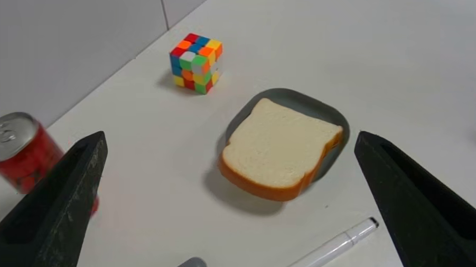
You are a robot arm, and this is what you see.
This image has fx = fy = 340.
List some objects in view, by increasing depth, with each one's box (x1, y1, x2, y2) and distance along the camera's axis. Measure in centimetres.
bread slice: [218, 98, 343, 201], 37.2 cm
gray plate: [226, 88, 350, 182], 43.5 cm
rubik's cube: [170, 33, 223, 94], 45.5 cm

